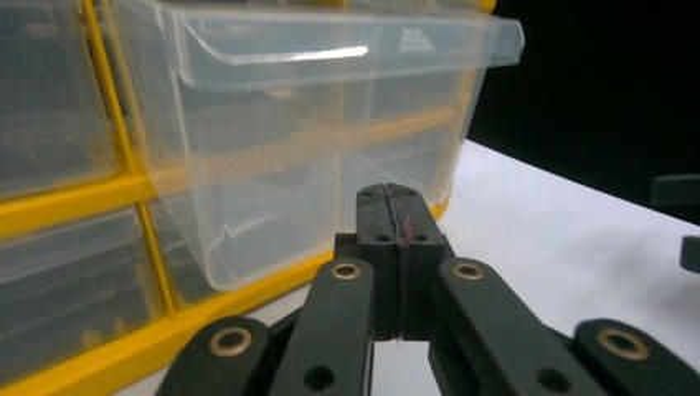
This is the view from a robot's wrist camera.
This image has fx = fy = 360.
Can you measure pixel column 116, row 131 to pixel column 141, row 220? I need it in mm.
about 45 millimetres

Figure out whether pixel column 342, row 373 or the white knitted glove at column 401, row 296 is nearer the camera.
not visible

